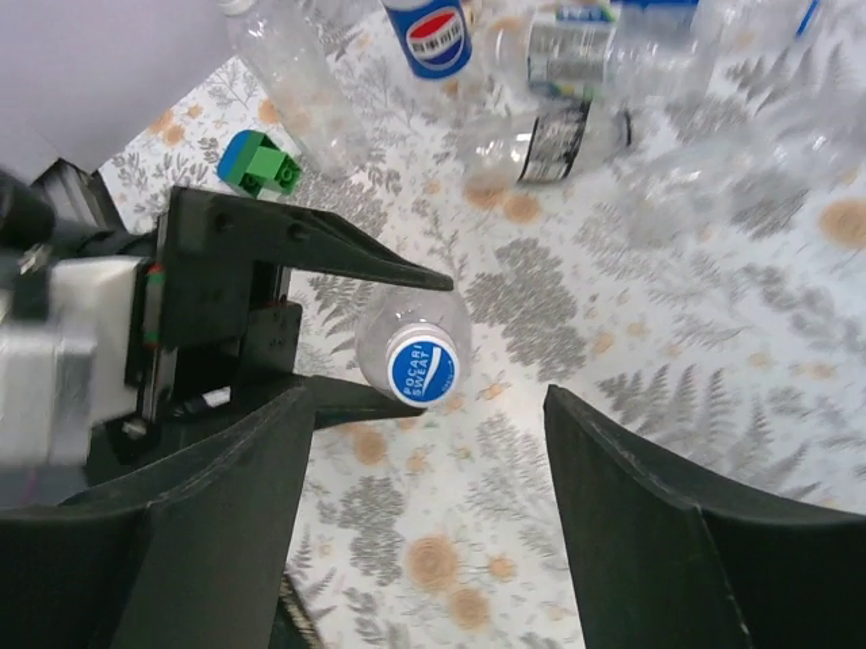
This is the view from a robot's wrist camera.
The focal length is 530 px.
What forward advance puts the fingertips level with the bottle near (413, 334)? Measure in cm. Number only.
5.2
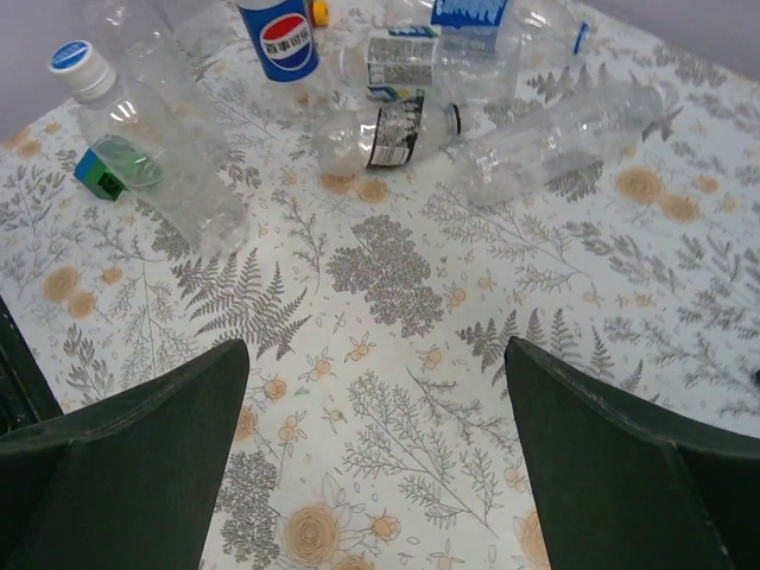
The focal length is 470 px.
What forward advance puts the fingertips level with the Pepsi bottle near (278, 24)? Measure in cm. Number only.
35.7
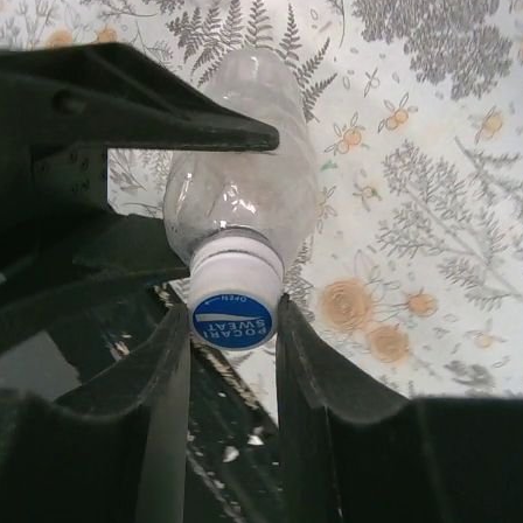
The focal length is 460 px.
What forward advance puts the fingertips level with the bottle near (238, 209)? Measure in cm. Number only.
3.5
